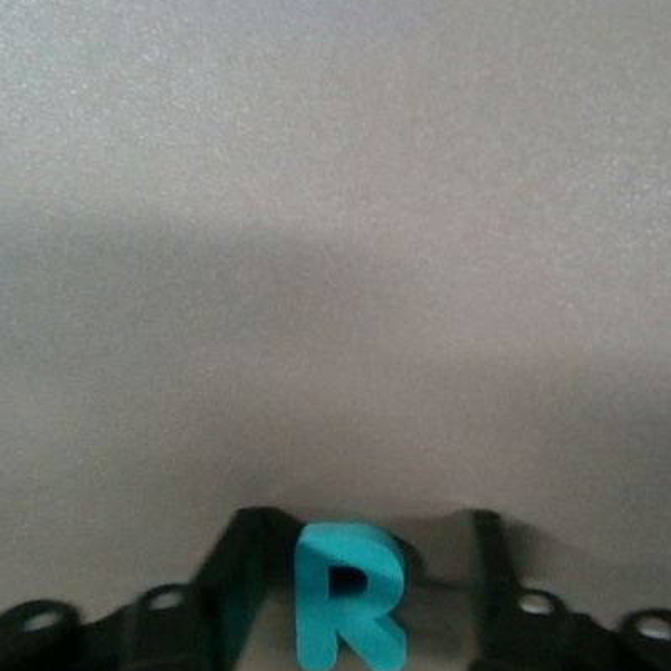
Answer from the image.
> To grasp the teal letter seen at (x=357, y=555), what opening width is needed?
2.4 centimeters
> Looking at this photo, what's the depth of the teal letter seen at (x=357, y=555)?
14.4 centimeters
